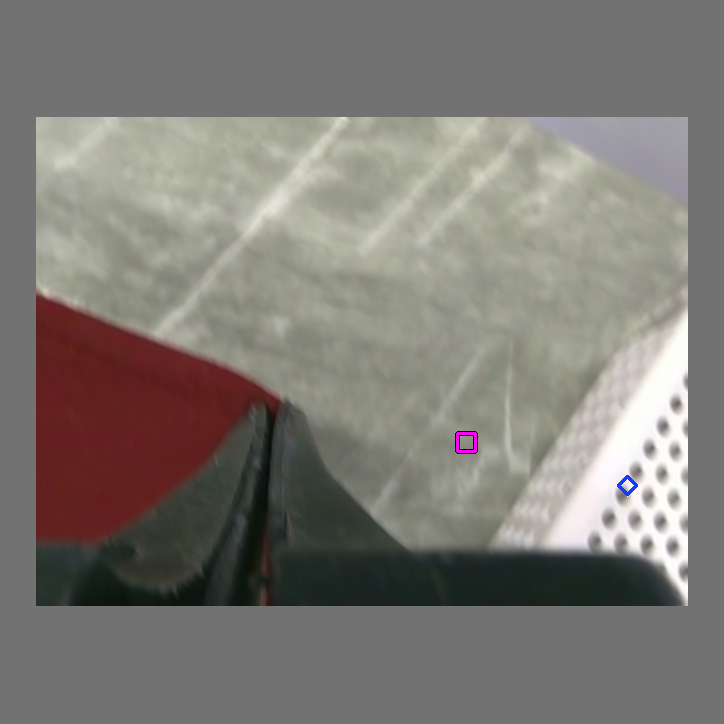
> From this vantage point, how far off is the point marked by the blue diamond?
~32.0 cm
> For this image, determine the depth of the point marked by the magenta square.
~31.1 cm
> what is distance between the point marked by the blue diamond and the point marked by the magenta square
~7.4 cm
